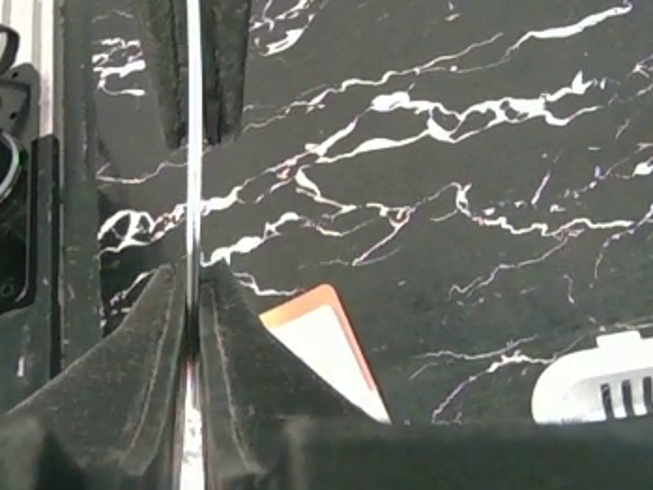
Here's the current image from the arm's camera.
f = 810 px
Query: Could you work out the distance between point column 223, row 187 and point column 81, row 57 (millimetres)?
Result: 182 millimeters
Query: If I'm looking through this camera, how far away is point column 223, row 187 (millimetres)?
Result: 459 millimeters
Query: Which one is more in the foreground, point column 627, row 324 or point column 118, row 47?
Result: point column 627, row 324
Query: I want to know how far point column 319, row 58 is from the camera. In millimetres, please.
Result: 483 millimeters
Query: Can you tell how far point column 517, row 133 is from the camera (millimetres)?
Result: 420 millimeters
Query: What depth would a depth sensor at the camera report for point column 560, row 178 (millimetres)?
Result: 402 millimeters
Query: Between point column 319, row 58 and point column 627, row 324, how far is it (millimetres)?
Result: 227 millimeters
